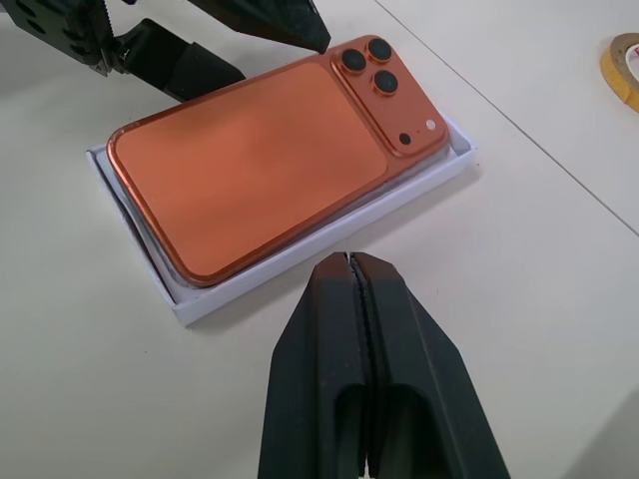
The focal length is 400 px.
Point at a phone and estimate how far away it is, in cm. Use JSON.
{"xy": [230, 174], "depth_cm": 16.8}
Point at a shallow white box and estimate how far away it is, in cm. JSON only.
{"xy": [192, 303], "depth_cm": 15.5}
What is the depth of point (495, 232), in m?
0.211
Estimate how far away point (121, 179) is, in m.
0.156
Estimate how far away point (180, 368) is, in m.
0.156
